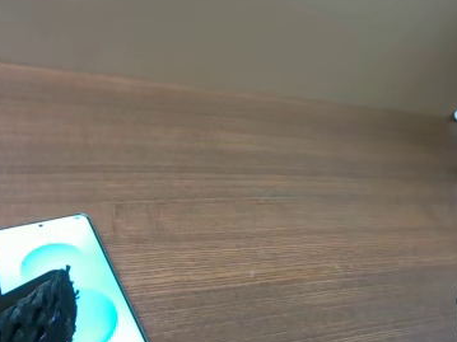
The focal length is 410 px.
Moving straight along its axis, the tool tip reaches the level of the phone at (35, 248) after 15.7 cm.
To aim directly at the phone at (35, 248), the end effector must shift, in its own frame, down.
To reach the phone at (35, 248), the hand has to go left.
